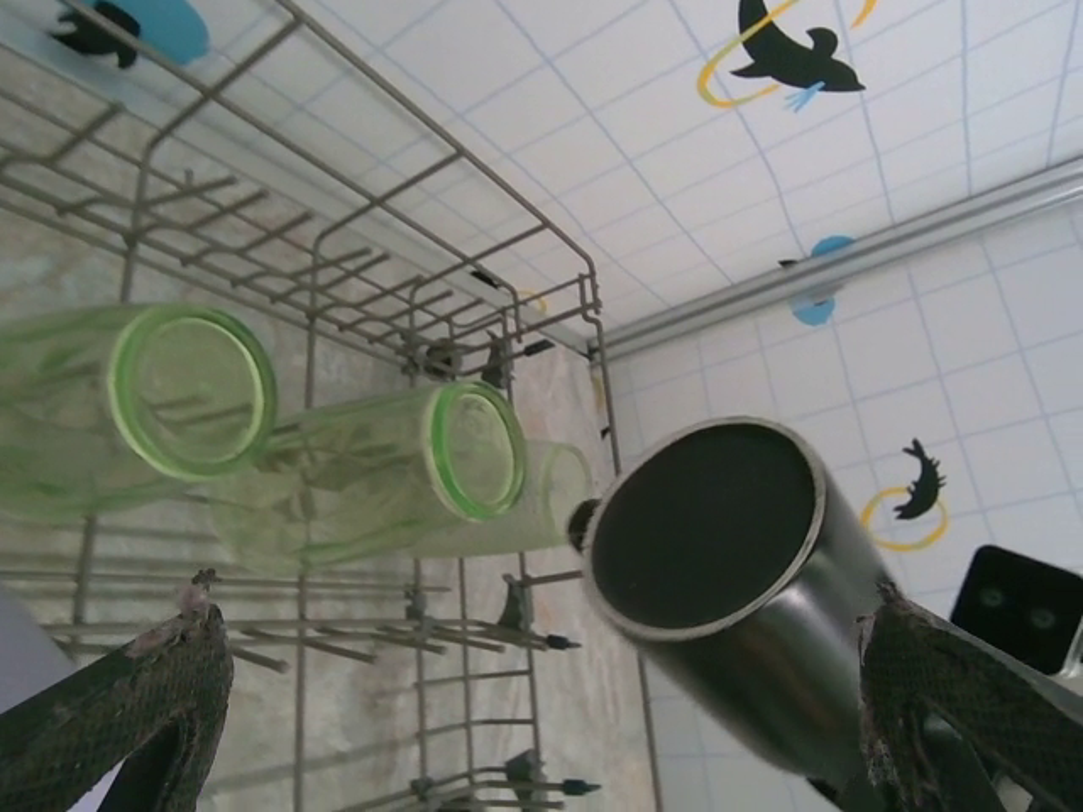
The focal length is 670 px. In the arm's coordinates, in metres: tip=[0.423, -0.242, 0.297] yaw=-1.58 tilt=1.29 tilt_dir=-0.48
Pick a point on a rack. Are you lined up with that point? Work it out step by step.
Rack: pixel (122, 185)
Spot straight below the gripper: left of the picture
Gap right in the picture ≈ -0.002 m
Gap up in the picture ≈ 0.279 m
Picture right, in the arm's axes = (cos(yaw), sin(yaw)) = (cos(-1.58), sin(-1.58)) = (-0.009, -1.000)
Picture up, in the arm's axes = (-sin(yaw), cos(yaw)) = (1.000, -0.009)
Move = gap right × picture right + gap up × picture up = -0.002 × (-0.009, -1.000) + 0.279 × (1.000, -0.009) = (0.279, -0.001) m
New position = tip + move = (0.423, -0.242) + (0.279, -0.001) = (0.702, -0.243) m
Distance to move = √(0.279² + (-0.001)²) = 0.279 m
Lined up (within 0.02 m)? 0.279 ≥ 0.02, so no
